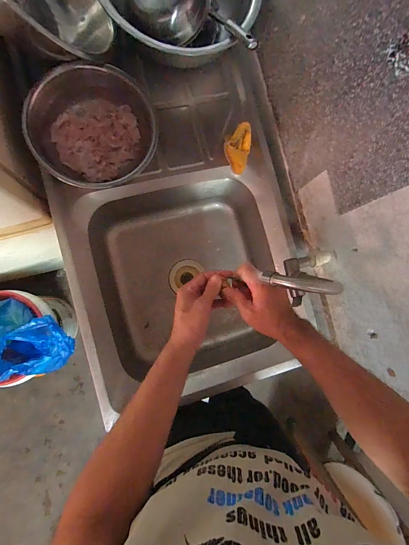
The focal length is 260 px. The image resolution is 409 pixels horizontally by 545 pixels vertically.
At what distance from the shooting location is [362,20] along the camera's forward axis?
36.8cm

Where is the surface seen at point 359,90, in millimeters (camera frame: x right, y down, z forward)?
(239, -282, 400)

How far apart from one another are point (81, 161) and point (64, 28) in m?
0.31

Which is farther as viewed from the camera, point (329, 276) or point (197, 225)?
point (197, 225)

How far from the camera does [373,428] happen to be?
1.046ft

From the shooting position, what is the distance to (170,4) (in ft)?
1.78

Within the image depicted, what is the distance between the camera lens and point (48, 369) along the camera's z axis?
0.89m

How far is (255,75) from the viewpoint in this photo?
64.1 centimetres

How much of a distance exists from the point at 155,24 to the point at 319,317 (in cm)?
76.4

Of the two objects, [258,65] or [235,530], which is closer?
[235,530]

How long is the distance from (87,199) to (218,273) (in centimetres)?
34.4

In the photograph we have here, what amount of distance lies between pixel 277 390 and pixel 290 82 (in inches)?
58.15

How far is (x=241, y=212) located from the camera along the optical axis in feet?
2.42

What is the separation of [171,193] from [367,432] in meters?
0.68

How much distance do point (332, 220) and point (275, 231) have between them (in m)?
0.14

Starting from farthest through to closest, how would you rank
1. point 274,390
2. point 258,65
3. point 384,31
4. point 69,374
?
point 274,390
point 69,374
point 258,65
point 384,31

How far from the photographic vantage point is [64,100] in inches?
20.50

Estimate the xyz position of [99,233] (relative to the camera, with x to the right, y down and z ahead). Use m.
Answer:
(-0.281, -0.104, 0.691)

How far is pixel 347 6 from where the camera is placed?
1.269ft

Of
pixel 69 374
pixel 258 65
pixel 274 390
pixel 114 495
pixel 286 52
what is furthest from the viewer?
pixel 274 390

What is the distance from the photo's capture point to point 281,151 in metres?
0.65

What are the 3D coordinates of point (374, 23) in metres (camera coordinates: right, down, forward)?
(0.232, -0.340, 0.354)

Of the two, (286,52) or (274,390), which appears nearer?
(286,52)
